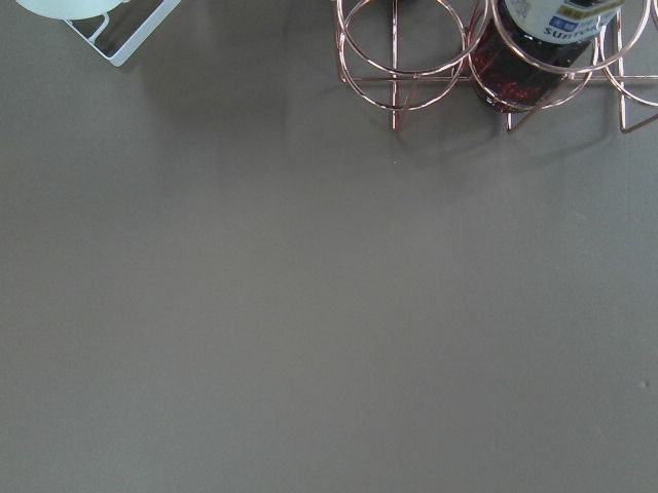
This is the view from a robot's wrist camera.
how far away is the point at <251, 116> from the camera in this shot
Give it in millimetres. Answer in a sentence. In this image, the depth of the point at <251, 116> is roughly 392 mm.
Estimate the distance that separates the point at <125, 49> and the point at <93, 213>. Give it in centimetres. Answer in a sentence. Measured point to point, the point at <125, 49> and the point at <93, 213> are 13.7 cm apart.
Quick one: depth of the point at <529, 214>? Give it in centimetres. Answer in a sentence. The distance between the lens and the point at <529, 214> is 37.8 cm.
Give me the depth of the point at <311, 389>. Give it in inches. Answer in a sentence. Along the camera's viewing axis, the point at <311, 389> is 14.9 in out.
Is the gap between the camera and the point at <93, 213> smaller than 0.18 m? nope
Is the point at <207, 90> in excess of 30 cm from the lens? yep
